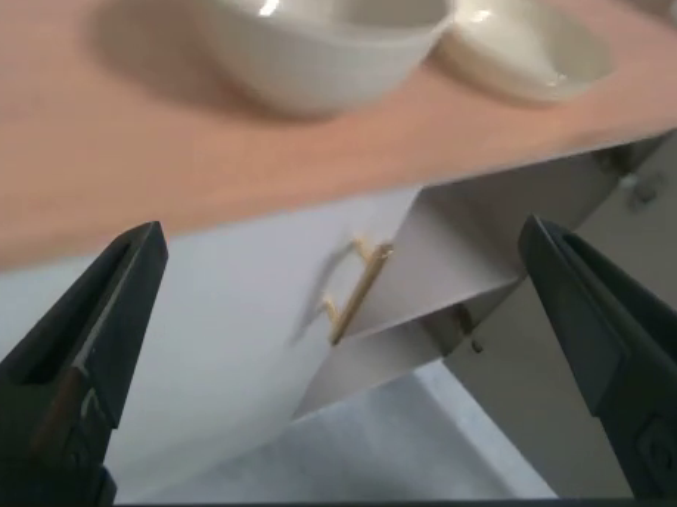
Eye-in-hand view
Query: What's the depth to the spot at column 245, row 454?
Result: 847mm
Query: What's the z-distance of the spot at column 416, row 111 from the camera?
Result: 323mm
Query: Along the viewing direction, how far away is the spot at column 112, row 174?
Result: 227mm
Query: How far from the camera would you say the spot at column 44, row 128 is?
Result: 230mm
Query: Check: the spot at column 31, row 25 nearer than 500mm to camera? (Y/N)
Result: Y
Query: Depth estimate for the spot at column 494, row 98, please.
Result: 359mm
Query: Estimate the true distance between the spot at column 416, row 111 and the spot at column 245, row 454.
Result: 726mm
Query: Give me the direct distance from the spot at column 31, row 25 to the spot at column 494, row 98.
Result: 305mm
